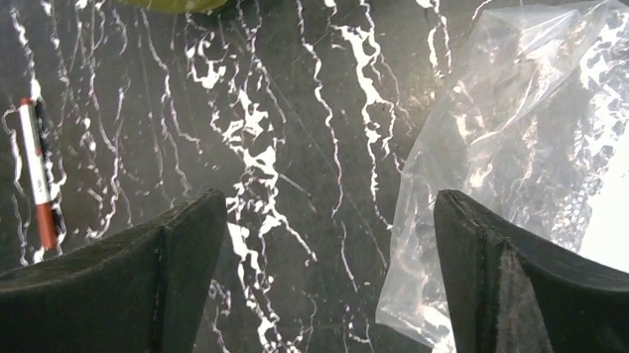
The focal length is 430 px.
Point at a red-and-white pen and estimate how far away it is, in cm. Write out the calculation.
Location: (26, 105)
Edges: (24, 98), (50, 247)
Apparent size = √((50 - 24)² + (247 - 98)²) = 151 px
True size ≈ 14.2 cm
Depth = focal length × true size / apparent size = 430 × 14.2 / 151 = 40.4 cm
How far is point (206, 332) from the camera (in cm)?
9.5
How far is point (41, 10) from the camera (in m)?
0.401
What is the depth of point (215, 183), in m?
0.357
